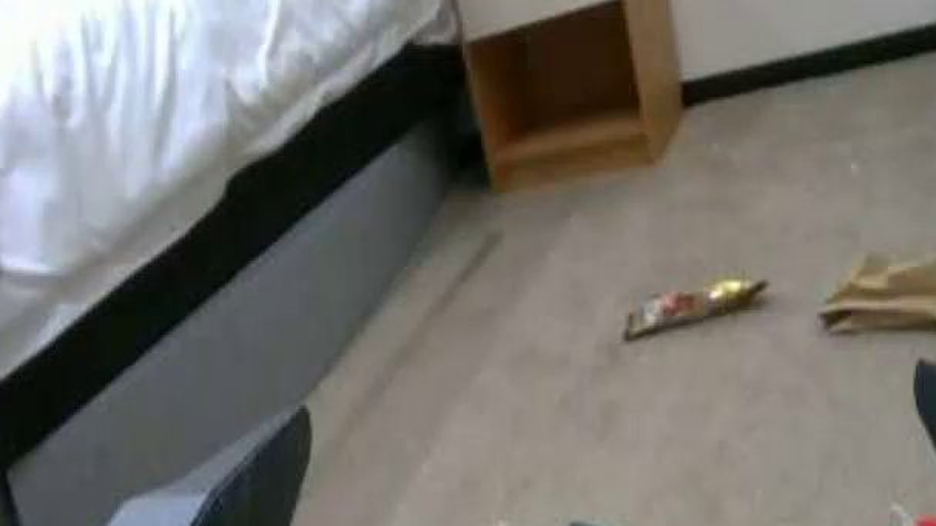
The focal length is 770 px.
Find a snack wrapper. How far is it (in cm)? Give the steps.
Pixel: (733, 295)
Endpoints: (627, 322), (767, 284)
Span in pixels = sqrt((767 - 627)**2 + (322 - 284)**2) = 145 px
True span ~ 19.7 cm
Distance = focal length * true span / span in pixels = 770 * 19.7 / 145 = 104.6 cm
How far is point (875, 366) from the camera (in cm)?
86.5
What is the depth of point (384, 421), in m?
1.10
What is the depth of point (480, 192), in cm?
181.0
